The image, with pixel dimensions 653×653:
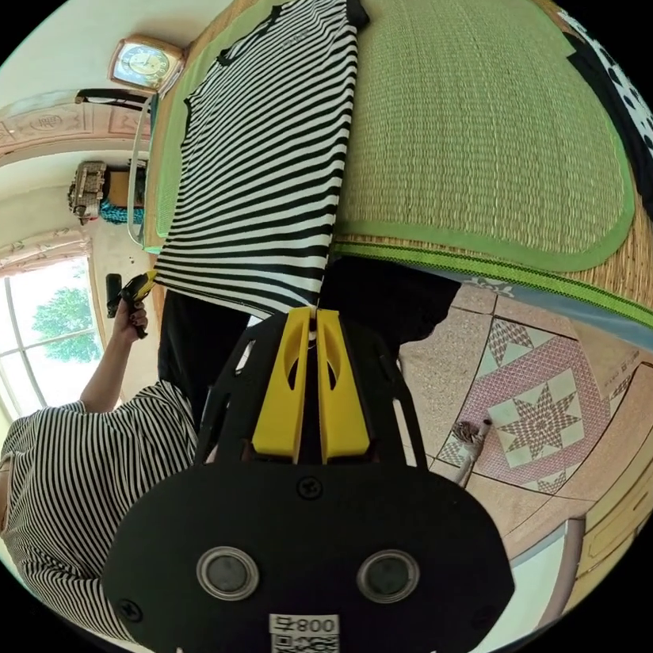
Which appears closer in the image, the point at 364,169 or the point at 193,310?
the point at 364,169

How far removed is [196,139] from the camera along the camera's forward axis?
364mm

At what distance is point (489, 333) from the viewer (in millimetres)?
595

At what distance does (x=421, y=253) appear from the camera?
17.1 centimetres

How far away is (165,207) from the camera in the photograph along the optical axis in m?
0.572

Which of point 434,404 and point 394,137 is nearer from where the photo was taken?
point 394,137

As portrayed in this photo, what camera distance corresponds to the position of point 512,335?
0.548 m

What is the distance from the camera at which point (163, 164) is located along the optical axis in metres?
0.566

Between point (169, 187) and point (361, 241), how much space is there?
2.484 ft

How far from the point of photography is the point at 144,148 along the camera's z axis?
3.775 feet

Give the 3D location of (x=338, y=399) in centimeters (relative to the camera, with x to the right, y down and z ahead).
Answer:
(0.4, 2.5, 7.5)

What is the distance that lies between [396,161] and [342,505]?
22.7cm

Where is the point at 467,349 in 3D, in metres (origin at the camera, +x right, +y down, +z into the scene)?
(0.463, 0.078, 0.651)

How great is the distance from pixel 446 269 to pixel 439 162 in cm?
9.0

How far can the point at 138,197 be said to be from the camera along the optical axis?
1562 millimetres

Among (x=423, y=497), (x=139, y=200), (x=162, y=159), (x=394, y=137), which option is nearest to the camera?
(x=423, y=497)

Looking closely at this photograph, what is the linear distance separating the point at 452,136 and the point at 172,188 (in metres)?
0.768

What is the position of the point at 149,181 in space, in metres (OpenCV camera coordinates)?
(-0.857, -0.701, 0.718)

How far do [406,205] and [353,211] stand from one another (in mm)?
53

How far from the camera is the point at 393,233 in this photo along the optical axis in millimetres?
178

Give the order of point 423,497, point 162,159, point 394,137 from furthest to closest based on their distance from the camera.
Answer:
1. point 162,159
2. point 394,137
3. point 423,497

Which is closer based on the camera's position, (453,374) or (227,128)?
(227,128)
